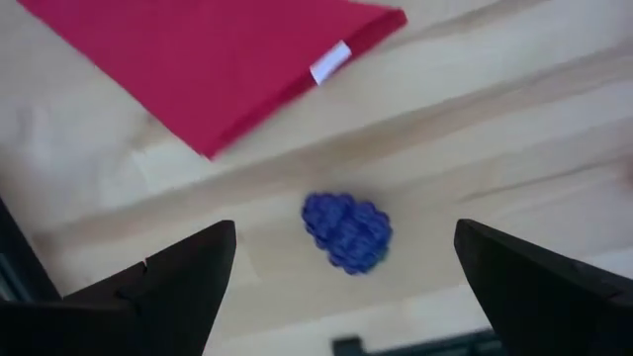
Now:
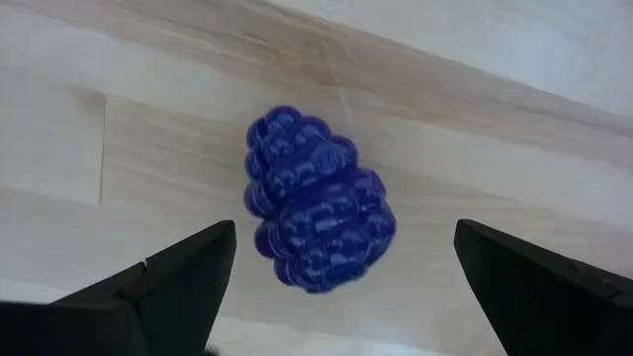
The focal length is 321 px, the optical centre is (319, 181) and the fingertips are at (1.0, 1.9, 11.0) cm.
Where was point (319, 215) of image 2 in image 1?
[344, 236]
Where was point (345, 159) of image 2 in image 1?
[346, 206]
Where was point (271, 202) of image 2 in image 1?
[322, 241]
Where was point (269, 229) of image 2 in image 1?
[328, 254]
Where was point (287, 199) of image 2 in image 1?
[328, 236]
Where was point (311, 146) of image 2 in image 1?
[327, 208]
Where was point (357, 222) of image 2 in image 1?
[363, 230]
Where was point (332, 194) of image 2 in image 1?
[345, 225]
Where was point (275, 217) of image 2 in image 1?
[327, 247]
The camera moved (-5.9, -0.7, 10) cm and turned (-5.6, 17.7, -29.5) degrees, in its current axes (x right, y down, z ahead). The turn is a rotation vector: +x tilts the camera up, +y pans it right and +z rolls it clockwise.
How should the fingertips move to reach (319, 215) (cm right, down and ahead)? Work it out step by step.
Match in image 1: (344, 236)
Lens distortion: small
With the camera's turn undone = (344, 236) rotated by (5.6, -17.7, 29.5) degrees = (225, 186)
Parallax in x = 225 - 319 = -94 px
Pixels from centre = 225 - 319 = -94 px
Depth = (focal length × move right - pixels from centre × move ahead) / parallax = (321 × (-5.9) - (-94) × 10) / (-94) = (-1893.9 - (-940)) / (-94) = -953.9 / (-94) = 10.1 cm
Right of the camera = (x - centre x) × depth / focal length = (319 - 319) × 10.1 / 321 = 0.0 cm
Down from the camera = (y - centre y) × depth / focal length = (215 - 181) × 10.1 / 321 = 1.1 cm
Offset = (right, down, depth) - fingertips = (0.0, 1.1, 10.1) - (1.0, 1.9, 11.0) = (-1.0, -0.8, -0.9) cm
Is that point where the fingertips would close? maybe
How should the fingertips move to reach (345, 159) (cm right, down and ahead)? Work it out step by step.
Match in image 1: (346, 206)
Lens distortion: small
With the camera's turn undone = (346, 206) rotated by (5.6, -17.7, 29.5) degrees = (242, 161)
Parallax in x = 242 - 345 = -103 px
Pixels from centre = 242 - 319 = -77 px
Depth = (focal length × move right - pixels from centre × move ahead) / parallax = (321 × (-5.9) - (-77) × 10) / (-103) = (-1893.9 - (-770)) / (-103) = -1123.9 / (-103) = 10.9 cm
Right of the camera = (x - centre x) × depth / focal length = (345 - 319) × 10.9 / 321 = 0.9 cm
Down from the camera = (y - centre y) × depth / focal length = (159 - 181) × 10.9 / 321 = -0.7 cm
Offset = (right, down, depth) - fingertips = (0.9, -0.7, 10.9) - (1.0, 1.9, 11.0) = (-0.1, -2.6, -0.1) cm
Is that point where the fingertips would close? no
